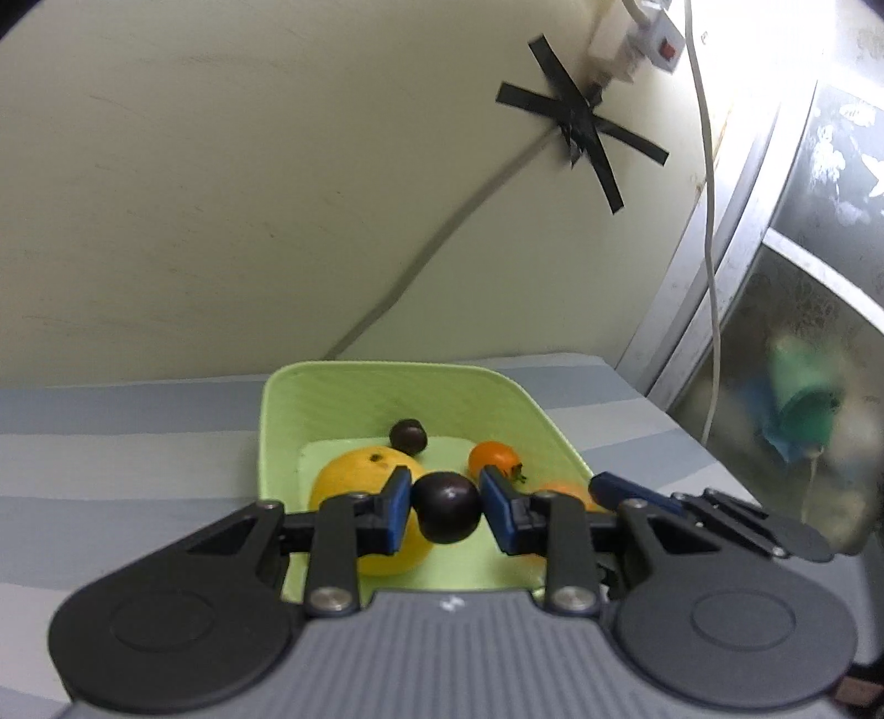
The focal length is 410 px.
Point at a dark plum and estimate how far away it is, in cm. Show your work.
Location: (447, 515)
Edge pixels: (417, 516), (479, 495)
Apparent size = sqrt((479 - 417)^2 + (516 - 495)^2) = 65 px
Actual size: about 2.2 cm
Depth = focal length * actual size / apparent size = 410 * 2.2 / 65 = 13.9 cm
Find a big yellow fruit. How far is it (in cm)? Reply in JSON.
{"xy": [365, 479], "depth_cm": 16.9}
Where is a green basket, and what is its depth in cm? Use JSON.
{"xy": [387, 390], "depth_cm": 27.3}
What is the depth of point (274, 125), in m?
0.21
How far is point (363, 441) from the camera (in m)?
0.28
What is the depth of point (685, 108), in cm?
33.1
